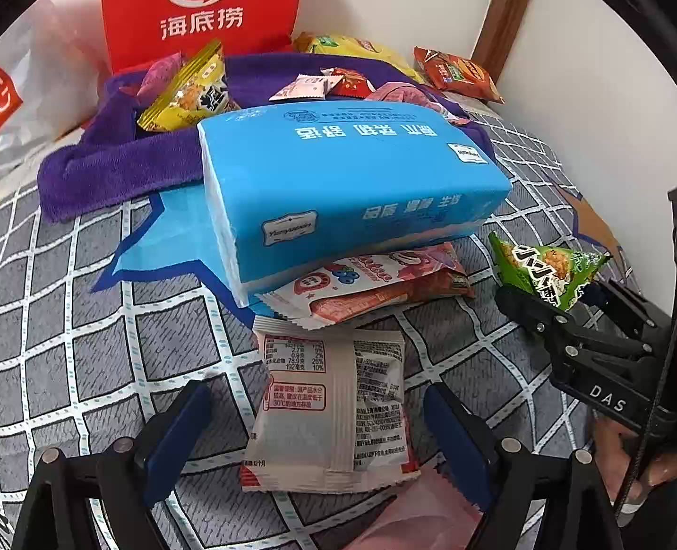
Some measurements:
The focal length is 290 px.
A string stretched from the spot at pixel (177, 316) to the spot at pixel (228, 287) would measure 2.8 cm.
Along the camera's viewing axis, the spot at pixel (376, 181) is 10.8 cm out.
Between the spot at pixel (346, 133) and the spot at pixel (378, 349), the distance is 9.5 cm.
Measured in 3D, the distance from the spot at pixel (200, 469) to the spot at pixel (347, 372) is 6.9 cm.
